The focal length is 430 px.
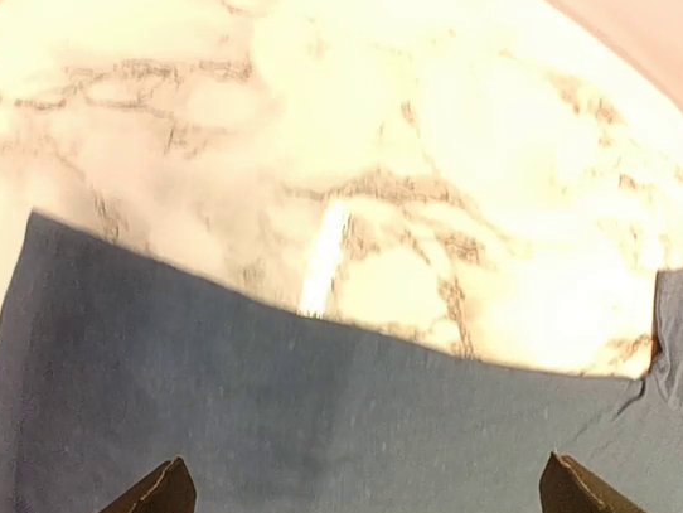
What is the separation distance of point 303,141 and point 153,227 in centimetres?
8.2

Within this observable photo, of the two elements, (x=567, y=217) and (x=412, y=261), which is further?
(x=567, y=217)

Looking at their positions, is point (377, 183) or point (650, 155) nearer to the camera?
point (377, 183)

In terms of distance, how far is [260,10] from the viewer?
20.1 centimetres

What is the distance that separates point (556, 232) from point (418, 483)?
17.2cm

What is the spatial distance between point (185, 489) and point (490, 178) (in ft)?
0.705

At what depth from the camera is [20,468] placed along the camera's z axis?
6.03 inches

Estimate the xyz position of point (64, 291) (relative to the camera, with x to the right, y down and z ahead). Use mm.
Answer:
(-128, 15, 168)

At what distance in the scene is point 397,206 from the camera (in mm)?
215

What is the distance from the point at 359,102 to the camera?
0.212 m

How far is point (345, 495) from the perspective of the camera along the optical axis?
19.7 cm

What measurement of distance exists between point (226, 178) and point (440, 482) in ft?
0.648

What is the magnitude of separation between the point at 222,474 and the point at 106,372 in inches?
2.88

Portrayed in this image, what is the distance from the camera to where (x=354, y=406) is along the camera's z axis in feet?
0.663

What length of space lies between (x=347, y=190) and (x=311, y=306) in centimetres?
5.9

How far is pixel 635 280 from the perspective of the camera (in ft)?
0.872

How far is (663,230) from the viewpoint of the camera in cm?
28.1

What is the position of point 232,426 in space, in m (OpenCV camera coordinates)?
(-0.052, 0.080, 0.185)

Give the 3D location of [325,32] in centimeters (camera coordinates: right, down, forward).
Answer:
(-1.0, -12.2, 21.0)

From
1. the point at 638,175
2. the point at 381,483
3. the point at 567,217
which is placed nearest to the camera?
the point at 381,483

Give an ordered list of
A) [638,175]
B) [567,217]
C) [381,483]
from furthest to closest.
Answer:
[638,175] > [567,217] > [381,483]

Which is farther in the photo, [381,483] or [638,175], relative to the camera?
[638,175]

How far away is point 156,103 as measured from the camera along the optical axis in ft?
0.605
